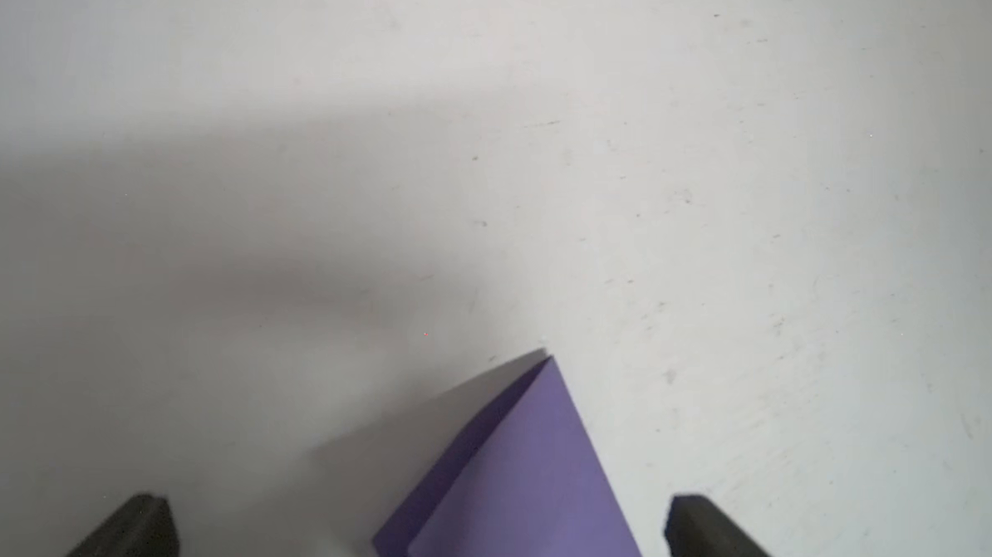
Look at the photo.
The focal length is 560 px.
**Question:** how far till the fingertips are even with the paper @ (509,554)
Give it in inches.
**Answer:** approx. 0.7 inches

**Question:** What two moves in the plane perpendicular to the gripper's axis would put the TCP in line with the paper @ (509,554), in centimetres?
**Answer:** 1.9 centimetres right / 3.8 centimetres down

